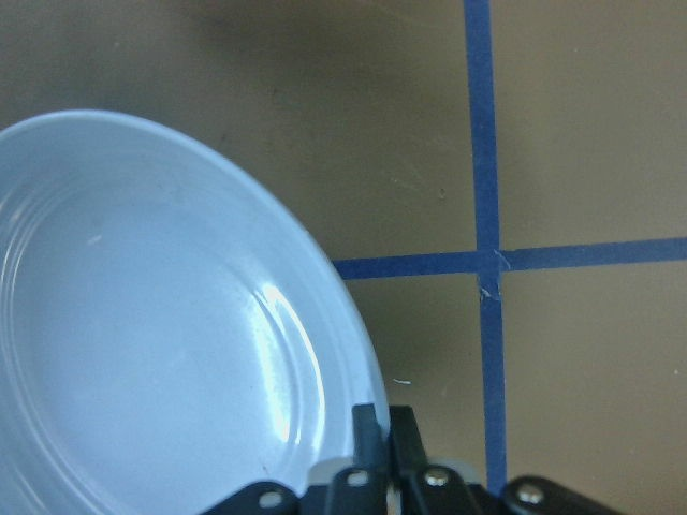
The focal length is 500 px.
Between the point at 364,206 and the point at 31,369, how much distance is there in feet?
0.516

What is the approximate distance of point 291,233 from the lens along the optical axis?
0.198 meters

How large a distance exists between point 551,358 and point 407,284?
0.075m

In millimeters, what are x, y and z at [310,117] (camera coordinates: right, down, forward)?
(-17, -60, 220)

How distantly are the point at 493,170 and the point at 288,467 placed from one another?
0.504 ft

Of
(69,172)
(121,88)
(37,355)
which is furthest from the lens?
(121,88)

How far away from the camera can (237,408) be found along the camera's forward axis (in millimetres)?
213

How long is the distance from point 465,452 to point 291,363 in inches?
4.20

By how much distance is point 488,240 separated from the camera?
22.2 centimetres

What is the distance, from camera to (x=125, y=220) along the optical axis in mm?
203

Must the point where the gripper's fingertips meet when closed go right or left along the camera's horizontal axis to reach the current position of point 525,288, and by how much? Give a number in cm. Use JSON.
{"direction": "right", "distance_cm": 6.9}

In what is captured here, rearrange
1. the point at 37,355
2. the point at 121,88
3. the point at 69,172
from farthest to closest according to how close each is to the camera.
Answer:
the point at 121,88 > the point at 37,355 > the point at 69,172

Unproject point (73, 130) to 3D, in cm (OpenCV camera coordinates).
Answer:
(-9.6, -4.3, 17.2)

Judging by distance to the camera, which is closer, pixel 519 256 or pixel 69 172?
pixel 69 172

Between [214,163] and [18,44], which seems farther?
[18,44]

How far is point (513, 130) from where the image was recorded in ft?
0.685

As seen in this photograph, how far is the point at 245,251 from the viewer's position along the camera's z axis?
0.207 m

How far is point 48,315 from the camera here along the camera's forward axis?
0.683 feet

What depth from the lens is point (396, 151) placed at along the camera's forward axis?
0.715 feet

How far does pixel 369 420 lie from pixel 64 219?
0.147m

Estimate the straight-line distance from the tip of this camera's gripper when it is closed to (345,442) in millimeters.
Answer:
23

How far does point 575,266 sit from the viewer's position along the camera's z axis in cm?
21.9

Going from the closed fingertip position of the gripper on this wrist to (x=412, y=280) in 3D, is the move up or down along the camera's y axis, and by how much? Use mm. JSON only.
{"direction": "up", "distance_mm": 48}

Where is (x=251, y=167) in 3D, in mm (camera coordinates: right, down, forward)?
(-45, -40, 229)

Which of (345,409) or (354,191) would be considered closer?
(345,409)

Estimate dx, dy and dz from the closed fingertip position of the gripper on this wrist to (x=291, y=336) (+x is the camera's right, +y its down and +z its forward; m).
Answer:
(-0.036, -0.025, 0.051)

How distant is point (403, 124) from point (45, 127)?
13.5 cm
